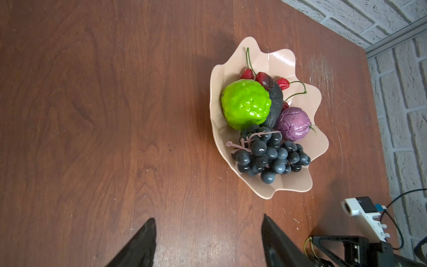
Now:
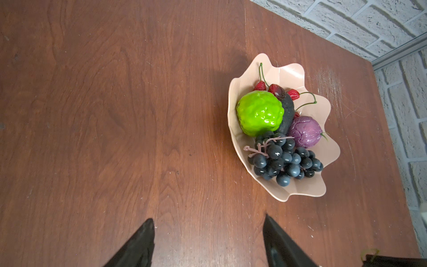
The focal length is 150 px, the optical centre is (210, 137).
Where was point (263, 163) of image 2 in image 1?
[246, 160]
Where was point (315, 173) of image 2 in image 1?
[303, 167]
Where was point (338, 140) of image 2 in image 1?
[327, 131]
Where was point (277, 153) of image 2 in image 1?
[261, 150]
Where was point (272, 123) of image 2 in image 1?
[258, 116]
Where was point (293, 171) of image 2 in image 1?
[278, 168]
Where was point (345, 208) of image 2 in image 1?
[331, 199]
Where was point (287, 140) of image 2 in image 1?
[273, 135]
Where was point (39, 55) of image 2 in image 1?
out of view
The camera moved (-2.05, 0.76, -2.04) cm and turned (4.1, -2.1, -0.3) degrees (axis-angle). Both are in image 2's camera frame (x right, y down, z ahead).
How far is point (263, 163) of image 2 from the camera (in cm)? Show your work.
Same point in image 1: (246, 160)
Lens distortion: small
With the camera's turn undone = (246, 160) rotated by (-4.1, 2.1, 0.3) degrees = (252, 172)
Shift in x = 252 - 263 = -11 px
Pixels from centre = 252 - 210 = 42 px
Depth = (focal length * move right - pixels from centre * move ahead) / shift = (150 * (-2.05) - 42 * (-2.04)) / (-11) = (-307.5 - (-85.68)) / (-11) = -221.82 / (-11) = 20.2 cm
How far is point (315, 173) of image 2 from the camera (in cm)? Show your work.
Same point in image 1: (303, 167)
Lens distortion: small
With the camera's turn undone = (303, 167) rotated by (-4.1, 2.1, 0.3) degrees = (312, 180)
Shift in y = 180 - 173 = 7 px, too small to triangulate
Depth by eye ~ 28.4 cm
